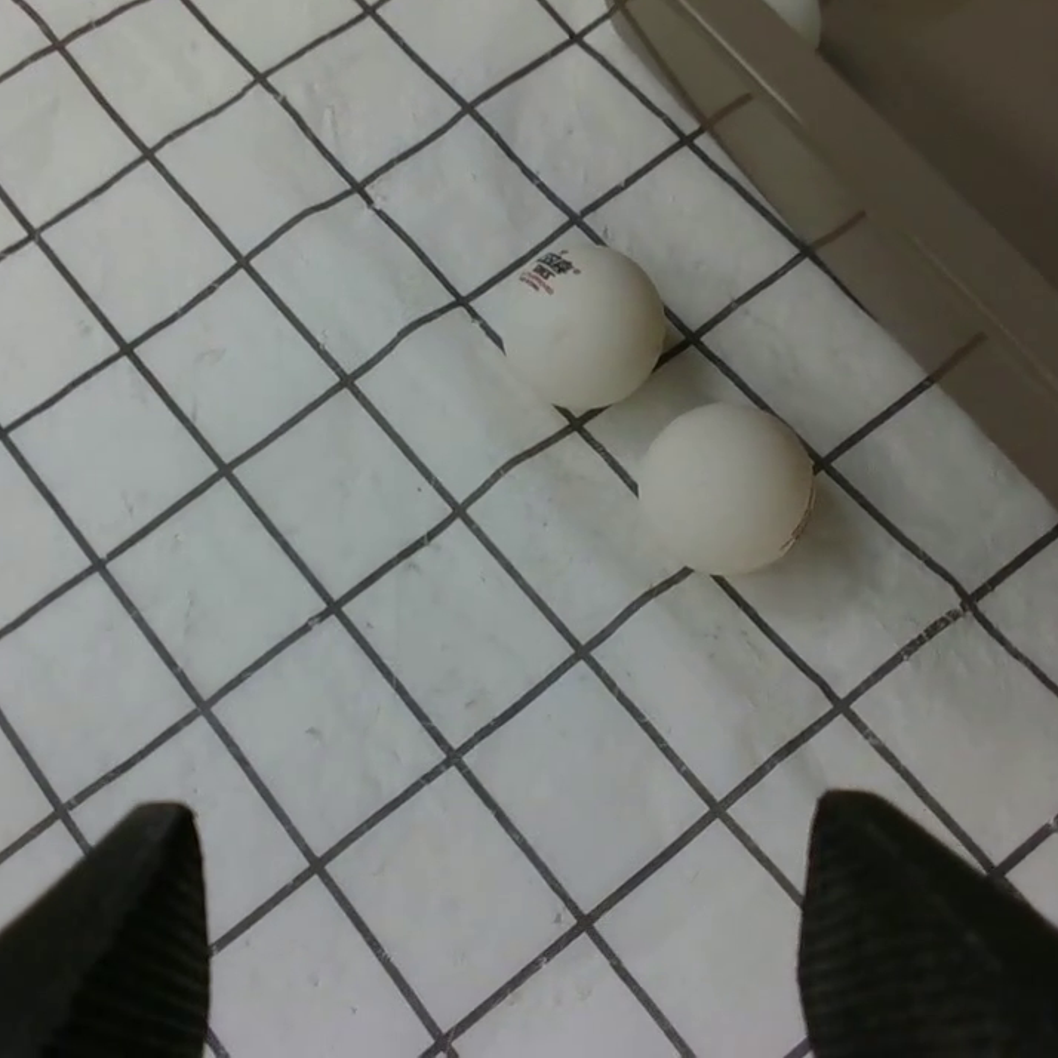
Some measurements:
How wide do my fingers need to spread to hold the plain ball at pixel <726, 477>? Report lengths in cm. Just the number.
4

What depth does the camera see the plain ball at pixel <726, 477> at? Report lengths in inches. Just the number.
12

